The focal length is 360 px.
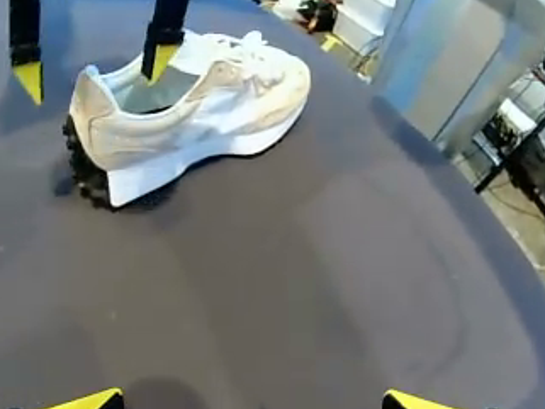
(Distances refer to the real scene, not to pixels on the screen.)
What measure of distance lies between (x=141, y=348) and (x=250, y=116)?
9.25 inches

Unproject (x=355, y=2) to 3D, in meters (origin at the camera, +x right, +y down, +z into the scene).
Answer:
(0.584, -1.442, 2.201)

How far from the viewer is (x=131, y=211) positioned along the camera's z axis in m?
0.310

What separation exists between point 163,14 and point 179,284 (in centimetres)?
21.3

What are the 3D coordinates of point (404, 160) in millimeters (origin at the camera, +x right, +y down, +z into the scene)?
(175, -62, 453)

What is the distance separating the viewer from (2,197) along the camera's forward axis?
284mm

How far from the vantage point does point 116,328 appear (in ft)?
0.804

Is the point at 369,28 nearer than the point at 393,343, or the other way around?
the point at 393,343

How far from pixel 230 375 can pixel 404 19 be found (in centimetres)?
86.8

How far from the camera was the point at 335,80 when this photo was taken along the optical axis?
0.530 metres

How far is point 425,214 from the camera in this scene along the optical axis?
40.2 cm

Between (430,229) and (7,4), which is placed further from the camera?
(7,4)

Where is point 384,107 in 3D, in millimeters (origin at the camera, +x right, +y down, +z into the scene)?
(170, -151, 518)

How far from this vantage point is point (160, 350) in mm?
244

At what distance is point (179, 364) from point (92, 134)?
19.0 centimetres

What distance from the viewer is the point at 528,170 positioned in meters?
1.918

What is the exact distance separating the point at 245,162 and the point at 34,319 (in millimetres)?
255

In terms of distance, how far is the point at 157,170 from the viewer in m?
0.316

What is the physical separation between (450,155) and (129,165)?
0.872m

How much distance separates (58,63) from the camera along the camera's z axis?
16.82 inches

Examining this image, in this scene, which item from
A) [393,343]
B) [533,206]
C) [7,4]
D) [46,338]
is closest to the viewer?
[46,338]

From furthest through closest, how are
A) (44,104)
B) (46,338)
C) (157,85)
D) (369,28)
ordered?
(369,28) → (44,104) → (157,85) → (46,338)

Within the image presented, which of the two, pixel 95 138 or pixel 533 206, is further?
pixel 533 206
